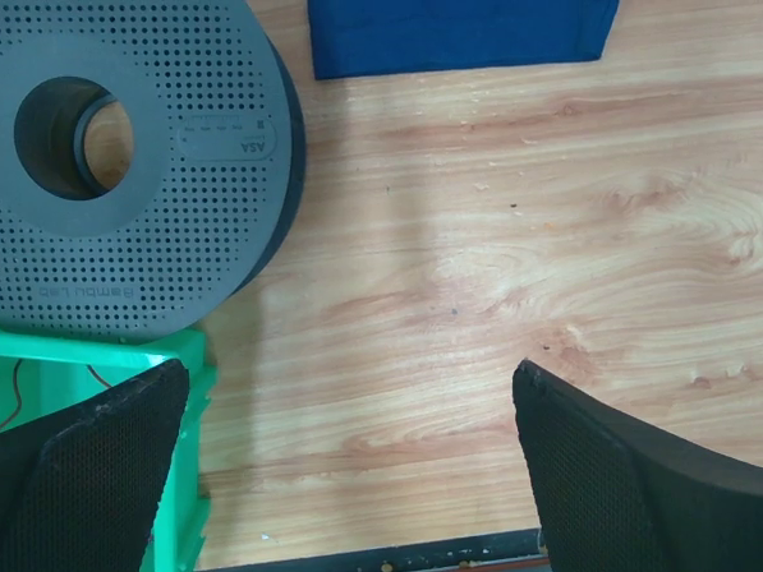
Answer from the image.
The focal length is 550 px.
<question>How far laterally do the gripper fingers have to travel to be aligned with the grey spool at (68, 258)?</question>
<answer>Left: 13.7cm</answer>
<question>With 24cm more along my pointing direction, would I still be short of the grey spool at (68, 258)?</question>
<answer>No</answer>
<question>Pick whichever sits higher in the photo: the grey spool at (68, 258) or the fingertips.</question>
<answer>The grey spool at (68, 258)</answer>
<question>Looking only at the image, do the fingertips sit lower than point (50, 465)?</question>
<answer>No</answer>
